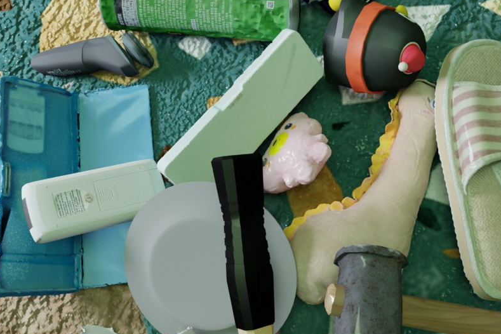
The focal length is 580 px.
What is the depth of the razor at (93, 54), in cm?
67.4
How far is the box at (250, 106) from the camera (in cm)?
62.4
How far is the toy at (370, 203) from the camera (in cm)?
59.2
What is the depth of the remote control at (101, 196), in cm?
59.2
